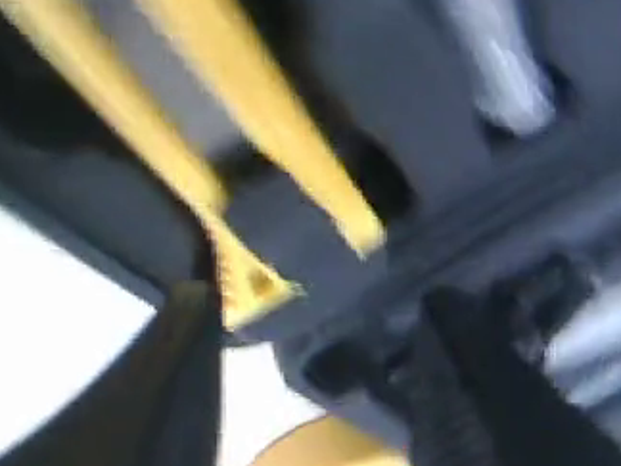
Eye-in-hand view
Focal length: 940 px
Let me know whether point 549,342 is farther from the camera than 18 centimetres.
Yes.
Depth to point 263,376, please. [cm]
Approximately 29.9 centimetres.
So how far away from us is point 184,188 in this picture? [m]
Approximately 0.169 metres.
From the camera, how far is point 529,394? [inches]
Approximately 3.6 inches.
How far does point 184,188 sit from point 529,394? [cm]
Approximately 9.1 centimetres.
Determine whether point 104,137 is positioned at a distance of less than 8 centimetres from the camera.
No.
